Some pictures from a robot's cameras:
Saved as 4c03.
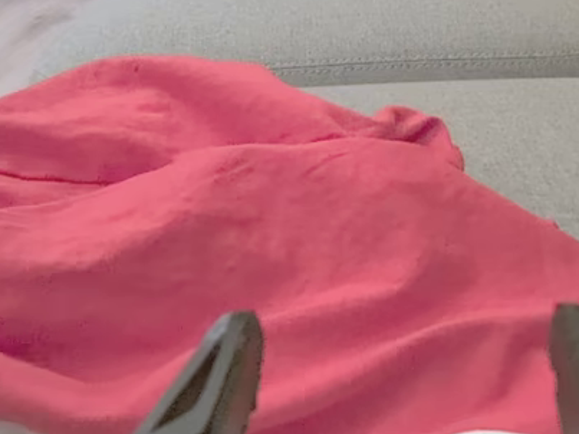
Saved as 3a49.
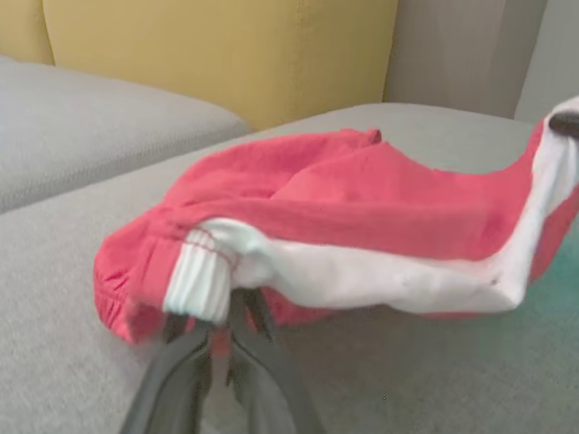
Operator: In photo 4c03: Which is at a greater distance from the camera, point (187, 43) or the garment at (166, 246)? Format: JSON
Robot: {"answer": "point (187, 43)"}
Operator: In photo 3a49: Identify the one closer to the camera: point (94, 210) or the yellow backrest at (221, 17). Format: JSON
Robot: {"answer": "point (94, 210)"}
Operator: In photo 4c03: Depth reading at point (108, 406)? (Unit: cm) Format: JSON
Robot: {"answer_cm": 17.6}
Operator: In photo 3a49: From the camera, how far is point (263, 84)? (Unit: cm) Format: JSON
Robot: {"answer_cm": 76.5}
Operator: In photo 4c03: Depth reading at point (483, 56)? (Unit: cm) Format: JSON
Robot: {"answer_cm": 59.5}
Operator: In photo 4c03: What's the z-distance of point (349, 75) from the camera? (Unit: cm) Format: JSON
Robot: {"answer_cm": 60.8}
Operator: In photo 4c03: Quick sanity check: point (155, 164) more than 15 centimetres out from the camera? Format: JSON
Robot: {"answer": true}
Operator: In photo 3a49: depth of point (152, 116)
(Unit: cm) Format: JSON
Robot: {"answer_cm": 65.7}
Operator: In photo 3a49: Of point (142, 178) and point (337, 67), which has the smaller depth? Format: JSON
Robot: {"answer": "point (142, 178)"}
